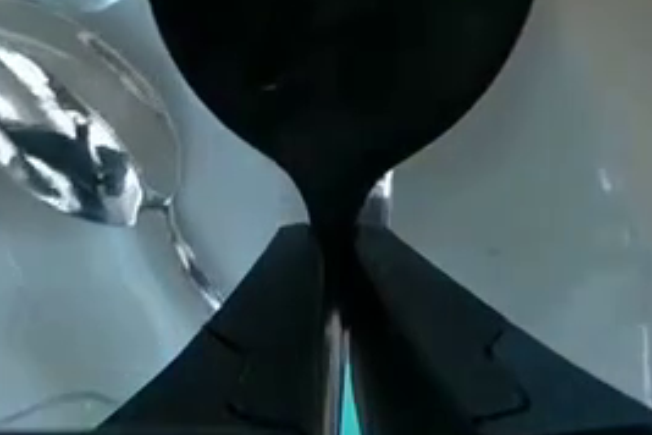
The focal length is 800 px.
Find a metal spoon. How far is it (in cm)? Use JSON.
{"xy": [62, 106], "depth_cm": 14.9}
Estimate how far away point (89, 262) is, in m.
0.167
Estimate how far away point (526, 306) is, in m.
0.152
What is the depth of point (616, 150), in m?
0.146
